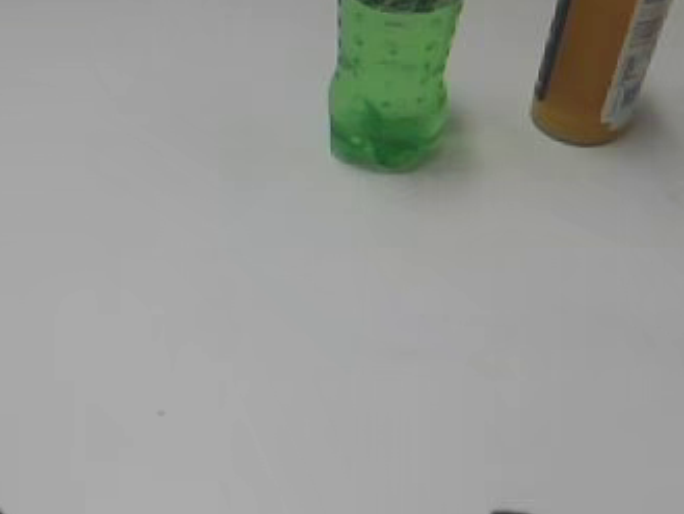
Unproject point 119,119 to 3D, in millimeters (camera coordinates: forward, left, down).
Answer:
(571, 125, -78)

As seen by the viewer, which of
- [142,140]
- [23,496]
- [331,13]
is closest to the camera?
[23,496]

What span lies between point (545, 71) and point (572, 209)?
8.0cm

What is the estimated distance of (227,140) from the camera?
1.853ft

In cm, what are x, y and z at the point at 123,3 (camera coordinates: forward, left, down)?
(65.9, 14.1, -16.4)

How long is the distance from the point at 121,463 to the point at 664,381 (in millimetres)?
236

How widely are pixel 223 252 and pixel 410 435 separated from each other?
136 millimetres

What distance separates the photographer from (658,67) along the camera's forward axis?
63.4cm

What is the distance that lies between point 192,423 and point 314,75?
0.863 feet

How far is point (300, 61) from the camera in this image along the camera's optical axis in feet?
2.045

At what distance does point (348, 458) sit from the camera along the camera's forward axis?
0.417 m

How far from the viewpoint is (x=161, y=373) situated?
1.451 feet

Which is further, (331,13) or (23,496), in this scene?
(331,13)

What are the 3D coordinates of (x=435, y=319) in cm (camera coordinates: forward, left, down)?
(47.7, -4.3, 2.9)

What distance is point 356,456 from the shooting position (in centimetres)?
41.8

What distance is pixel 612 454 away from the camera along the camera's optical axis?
16.90 inches

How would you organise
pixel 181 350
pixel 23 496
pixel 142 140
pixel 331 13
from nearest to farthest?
1. pixel 23 496
2. pixel 181 350
3. pixel 142 140
4. pixel 331 13

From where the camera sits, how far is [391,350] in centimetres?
46.2

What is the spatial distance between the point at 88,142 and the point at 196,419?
0.201 m

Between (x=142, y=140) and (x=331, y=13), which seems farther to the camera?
(x=331, y=13)

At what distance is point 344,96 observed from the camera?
1.764 feet

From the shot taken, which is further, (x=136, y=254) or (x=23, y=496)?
(x=136, y=254)

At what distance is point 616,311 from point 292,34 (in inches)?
10.78
